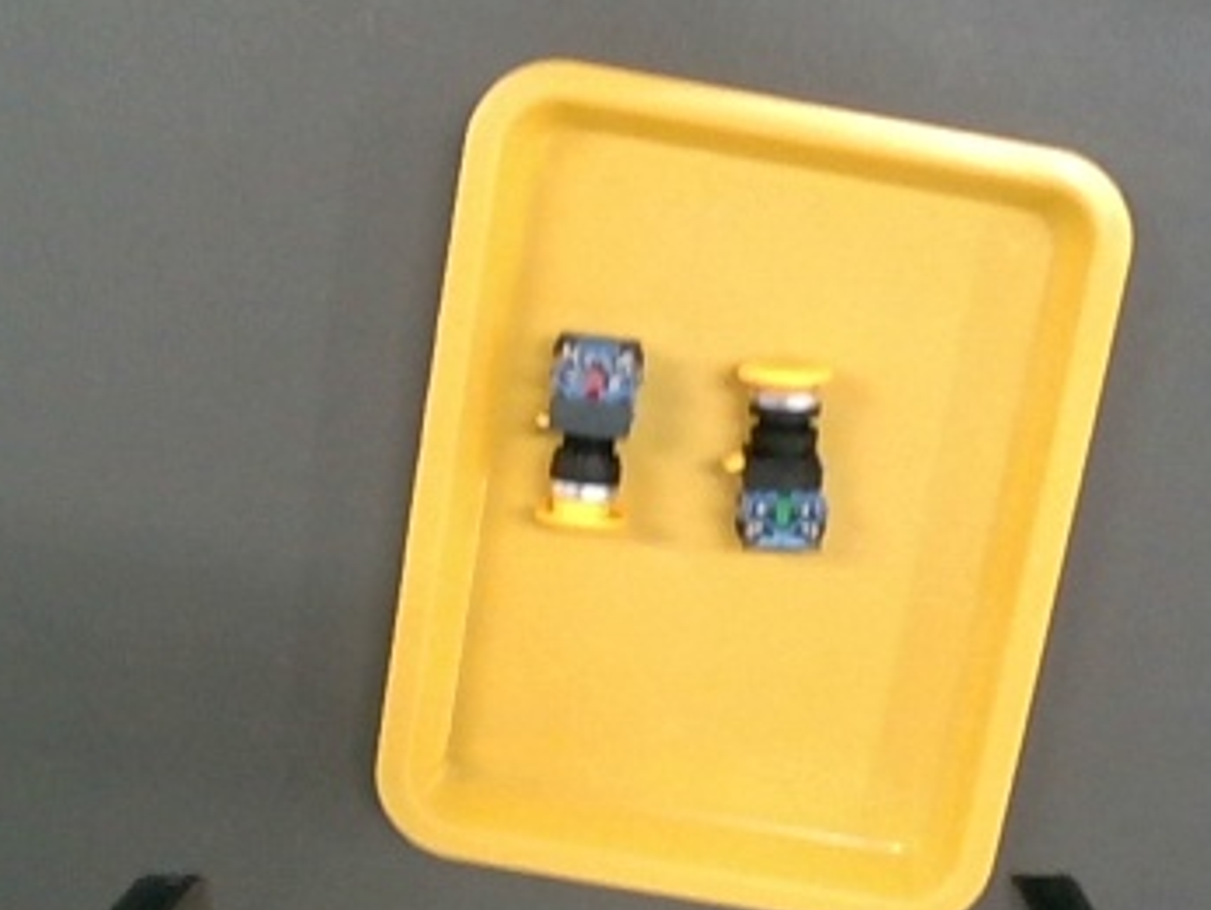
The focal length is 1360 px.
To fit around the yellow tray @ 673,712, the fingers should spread 26.3 centimeters.
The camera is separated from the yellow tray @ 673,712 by 59.3 centimeters.
